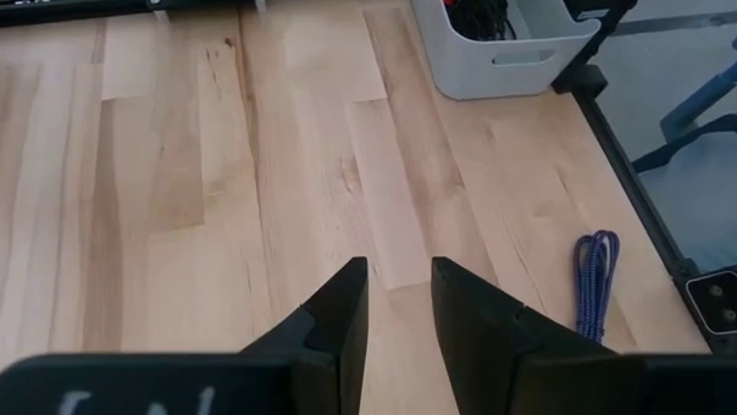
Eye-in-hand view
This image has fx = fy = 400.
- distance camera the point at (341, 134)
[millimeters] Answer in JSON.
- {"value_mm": 379}
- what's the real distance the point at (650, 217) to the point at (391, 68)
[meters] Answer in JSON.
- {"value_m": 0.288}
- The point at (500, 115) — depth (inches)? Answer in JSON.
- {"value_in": 15.7}
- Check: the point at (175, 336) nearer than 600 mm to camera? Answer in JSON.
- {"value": true}
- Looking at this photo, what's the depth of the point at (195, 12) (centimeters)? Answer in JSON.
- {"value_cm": 43.7}
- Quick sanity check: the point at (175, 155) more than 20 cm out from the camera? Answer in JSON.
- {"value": true}
